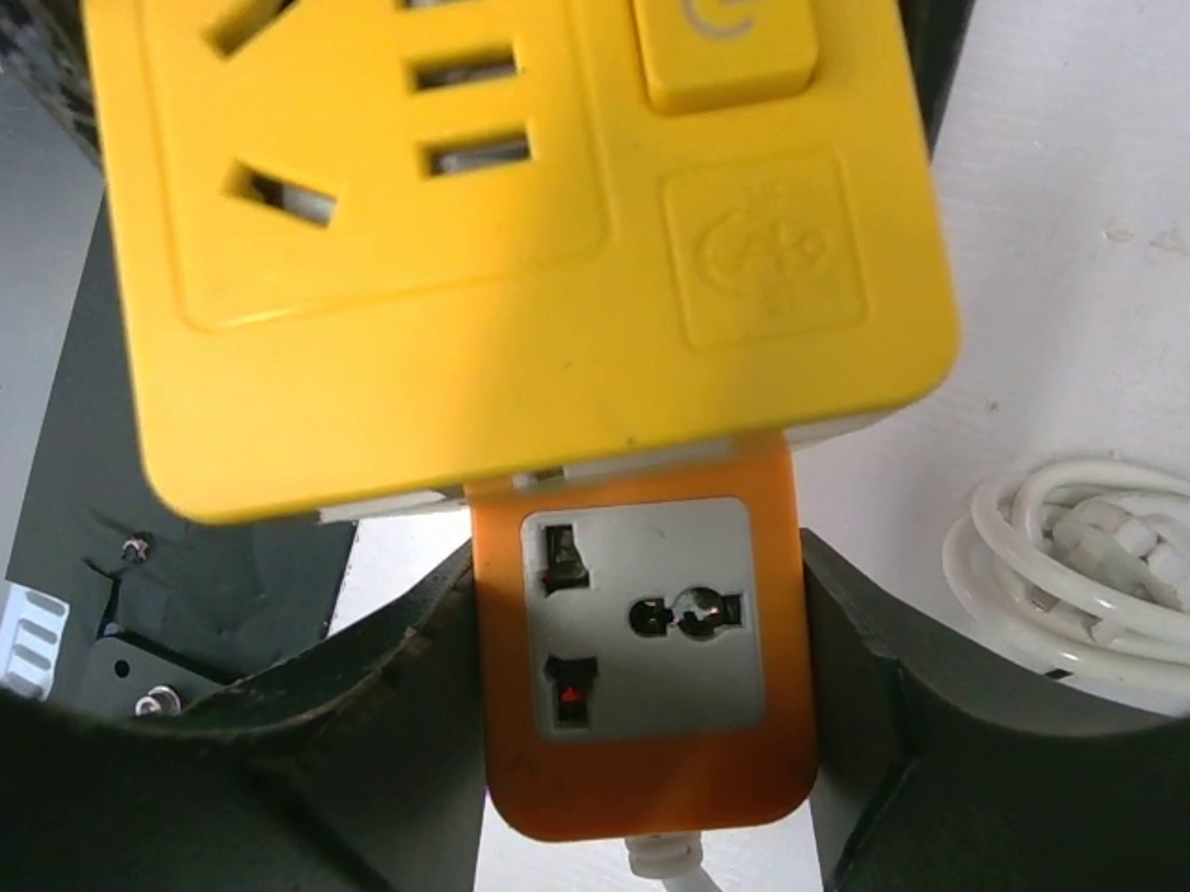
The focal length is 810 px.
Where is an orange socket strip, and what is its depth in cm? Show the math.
Location: (722, 779)
Edge pixels: (482, 659), (806, 632)
Apparent span = √((806 − 482)² + (659 − 632)²) = 325 px
True span ≈ 4.7 cm
Distance = focal length × true span ÷ apparent span = 810 × 4.7 ÷ 325 = 11.7 cm
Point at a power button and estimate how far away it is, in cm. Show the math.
Location: (727, 47)
Edge pixels: (644, 56), (817, 56)
Apparent span = 817 − 644 = 173 px
True span ≈ 1.4 cm
Distance = focal length × true span ÷ apparent span = 810 × 1.4 ÷ 173 = 6.6 cm
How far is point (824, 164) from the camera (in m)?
0.069
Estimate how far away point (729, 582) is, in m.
0.118
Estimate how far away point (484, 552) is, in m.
0.119
